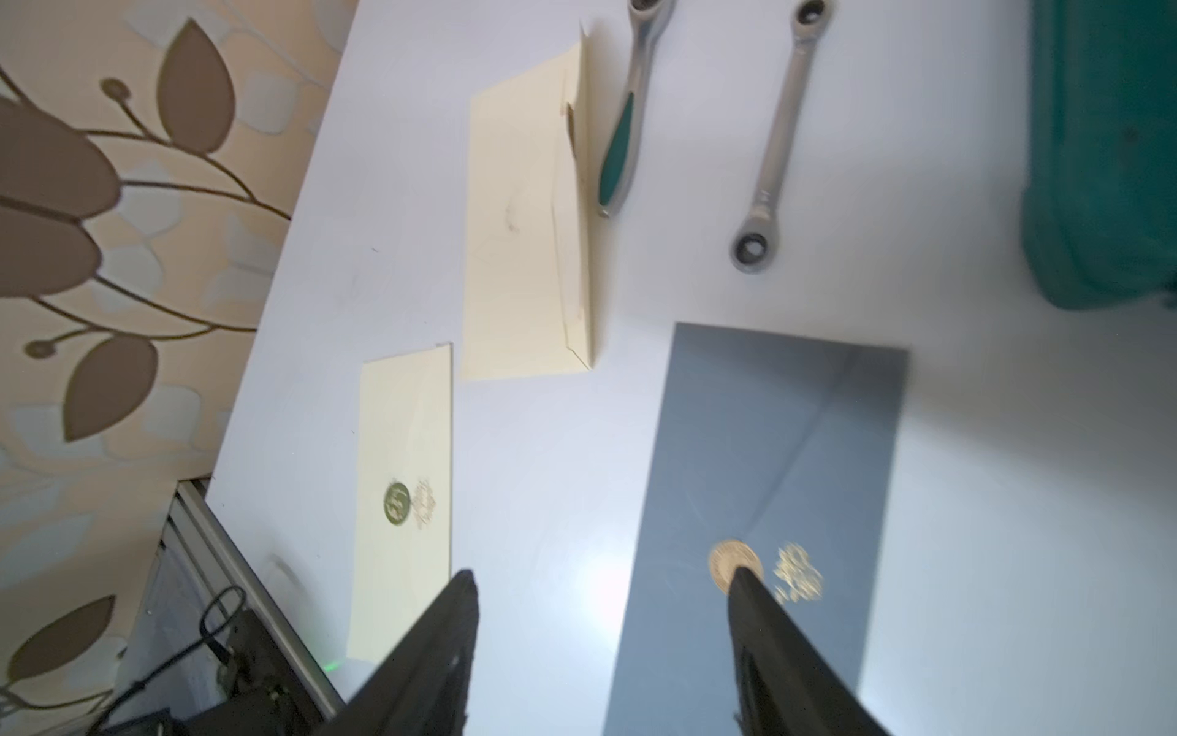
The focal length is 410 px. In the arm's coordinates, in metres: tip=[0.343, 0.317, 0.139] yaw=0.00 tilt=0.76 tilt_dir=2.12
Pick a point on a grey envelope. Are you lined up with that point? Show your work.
Grey envelope: pixel (774, 446)
Where the gripper would land if lowered straight down: (716, 508)
Error right in the picture ≈ 0.030 m
Error up in the picture ≈ 0.031 m
Picture right, in the arm's axes = (cos(yaw), sin(yaw)) = (cos(0.00), sin(0.00)) = (1.000, 0.000)
Picture up, in the arm's axes = (-sin(yaw), cos(yaw)) = (0.000, 1.000)
Move = error right * picture right + error up * picture up = 0.030 * (1.000, 0.000) + 0.031 * (0.000, 1.000) = (0.030, 0.031) m
Goal = tip + move = (0.343, 0.317) + (0.030, 0.031) = (0.373, 0.348) m
Length of the move = sqrt(0.030^2 + 0.031^2) = 0.043 m
Lined up (within 0.02 m)? 0.043 >= 0.02, so no
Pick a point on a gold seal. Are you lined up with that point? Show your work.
Gold seal: pixel (725, 550)
Where the gripper would land if lowered straight down: (716, 508)
Error right in the picture ≈ 0.004 m
Error up in the picture ≈ -0.018 m
Picture right, in the arm's axes = (cos(yaw), sin(yaw)) = (cos(0.00), sin(0.00)) = (1.000, 0.000)
Picture up, in the arm's axes = (-sin(yaw), cos(yaw)) = (0.000, 1.000)
Move = error right * picture right + error up * picture up = 0.004 * (1.000, 0.000) + (-0.018) * (0.000, 1.000) = (0.004, -0.018) m
Goal = tip + move = (0.343, 0.317) + (0.004, -0.018) = (0.347, 0.299) m
Length of the move = sqrt(0.004^2 + (-0.018)^2) = 0.018 m
Lined up (within 0.02 m)? 0.018 < 0.02, so yes
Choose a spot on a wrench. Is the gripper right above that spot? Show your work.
Wrench: pixel (754, 246)
Where the gripper would land if lowered straight down: (716, 508)
Error right in the picture ≈ 0.025 m
Error up in the picture ≈ 0.129 m
Picture right, in the arm's axes = (cos(yaw), sin(yaw)) = (cos(0.00), sin(0.00)) = (1.000, 0.000)
Picture up, in the arm's axes = (-sin(yaw), cos(yaw)) = (0.000, 1.000)
Move = error right * picture right + error up * picture up = 0.025 * (1.000, 0.000) + 0.129 * (0.000, 1.000) = (0.025, 0.129) m
Goal = tip + move = (0.343, 0.317) + (0.025, 0.129) = (0.368, 0.446) m
Length of the move = sqrt(0.025^2 + 0.129^2) = 0.131 m
Lined up (within 0.02 m)? 0.131 >= 0.02, so no
